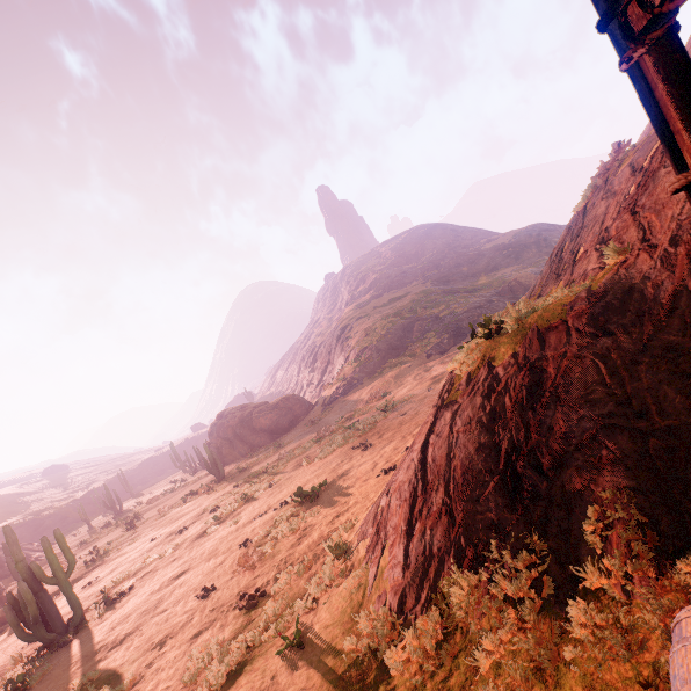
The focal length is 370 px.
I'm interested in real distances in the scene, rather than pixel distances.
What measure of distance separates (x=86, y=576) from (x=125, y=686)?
14.8 meters

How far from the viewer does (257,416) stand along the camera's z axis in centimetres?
3603

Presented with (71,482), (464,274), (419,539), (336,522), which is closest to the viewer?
(419,539)

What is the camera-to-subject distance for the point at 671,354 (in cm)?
442

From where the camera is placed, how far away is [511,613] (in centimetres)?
414

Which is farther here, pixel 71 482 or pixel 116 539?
pixel 71 482

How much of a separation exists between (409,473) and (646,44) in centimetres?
580

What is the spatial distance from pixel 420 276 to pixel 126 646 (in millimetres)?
61478

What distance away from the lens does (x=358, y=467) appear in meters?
13.4

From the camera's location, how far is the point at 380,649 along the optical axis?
15.8 feet

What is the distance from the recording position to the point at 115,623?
10608mm

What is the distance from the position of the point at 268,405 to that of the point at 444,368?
1860 centimetres

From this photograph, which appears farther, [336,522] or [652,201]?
[336,522]

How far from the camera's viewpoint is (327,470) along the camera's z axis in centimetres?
1532

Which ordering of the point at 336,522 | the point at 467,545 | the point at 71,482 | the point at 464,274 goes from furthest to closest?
the point at 71,482 > the point at 464,274 > the point at 336,522 > the point at 467,545

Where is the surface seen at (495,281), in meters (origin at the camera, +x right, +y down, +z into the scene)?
(19.54, -8.34, 48.15)

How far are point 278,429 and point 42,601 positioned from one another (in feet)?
80.7

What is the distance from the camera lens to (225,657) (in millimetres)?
6311

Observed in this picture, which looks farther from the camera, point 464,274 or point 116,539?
point 464,274

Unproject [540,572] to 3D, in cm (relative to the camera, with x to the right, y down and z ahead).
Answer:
(227, 263, 428)

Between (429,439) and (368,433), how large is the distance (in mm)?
12281

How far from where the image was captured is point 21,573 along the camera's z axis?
11611mm

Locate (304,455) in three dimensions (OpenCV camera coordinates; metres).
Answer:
(-2.34, 6.27, 21.20)
